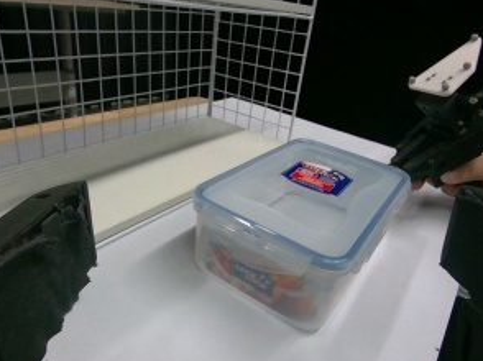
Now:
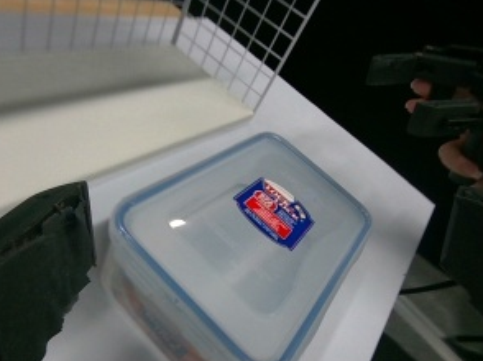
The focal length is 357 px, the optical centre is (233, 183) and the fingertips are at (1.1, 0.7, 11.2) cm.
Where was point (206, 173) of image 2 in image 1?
[255, 164]
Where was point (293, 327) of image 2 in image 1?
[353, 237]
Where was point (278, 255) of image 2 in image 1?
[328, 200]
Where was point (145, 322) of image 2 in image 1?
[237, 277]
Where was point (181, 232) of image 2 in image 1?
[246, 195]
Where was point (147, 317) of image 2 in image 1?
[237, 270]
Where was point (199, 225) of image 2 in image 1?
[259, 191]
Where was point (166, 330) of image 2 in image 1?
[254, 270]
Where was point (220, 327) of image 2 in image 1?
[291, 240]
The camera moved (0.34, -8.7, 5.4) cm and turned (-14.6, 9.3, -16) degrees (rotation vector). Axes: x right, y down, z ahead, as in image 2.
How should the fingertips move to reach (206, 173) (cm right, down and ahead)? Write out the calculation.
Same point in image 1: (255, 164)
Lens distortion: small
Without the rotation = (255, 164) rotated by (14.6, -9.3, 16) degrees = (215, 69)
Disparity in y = 69 - 173 = -104 px
Pixels from centre = 69 - 183 = -114 px
Depth = (focal length * move down - pixels from centre * move ahead) / disparity = (357 * (-8.7) - (-114) * 5.4) / (-104) = (-3105.9 - (-615.6)) / (-104) = -2490.3 / (-104) = 23.9 cm
Right of the camera = (x - centre x) * depth / focal length = (206 - 233) * 23.9 / 357 = -1.8 cm
Down from the camera = (y - centre y) * depth / focal length = (173 - 183) * 23.9 / 357 = -0.7 cm
Offset = (right, down, depth) - fingertips = (-1.8, -0.7, 23.9) - (1.1, 0.7, 11.2) = (-2.9, -1.4, 12.7) cm
Between the fingers? no
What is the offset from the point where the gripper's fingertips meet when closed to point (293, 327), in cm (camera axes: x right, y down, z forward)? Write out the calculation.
Same point in image 1: (353, 237)
Lens distortion: small
Without the rotation = (353, 237) rotated by (14.6, -9.3, 16) degrees = (284, 168)
Disparity in y = 168 - 327 = -159 px
Pixels from centre = 168 - 183 = -15 px
Depth = (focal length * move down - pixels from centre * move ahead) / disparity = (357 * (-8.7) - (-15) * 5.4) / (-159) = (-3105.9 - (-81)) / (-159) = -3024.9 / (-159) = 19.0 cm
Right of the camera = (x - centre x) * depth / focal length = (293 - 233) * 19.0 / 357 = 3.2 cm
Down from the camera = (y - centre y) * depth / focal length = (327 - 183) * 19.0 / 357 = 7.7 cm
Offset = (right, down, depth) - fingertips = (3.2, 7.7, 19.0) - (1.1, 0.7, 11.2) = (2.1, 7.0, 7.8) cm
Between the fingers? no
